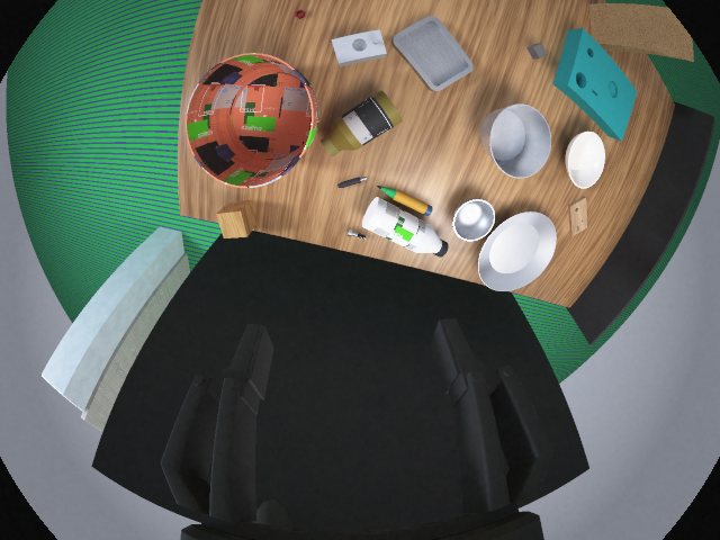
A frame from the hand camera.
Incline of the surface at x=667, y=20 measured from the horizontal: 80 degrees
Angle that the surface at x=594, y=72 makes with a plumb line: 90 degrees
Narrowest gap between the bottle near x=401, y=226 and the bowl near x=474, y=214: 22 millimetres
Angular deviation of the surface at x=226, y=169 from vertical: 3 degrees
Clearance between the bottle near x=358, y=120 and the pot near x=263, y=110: 11 millimetres
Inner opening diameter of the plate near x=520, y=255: 194 millimetres
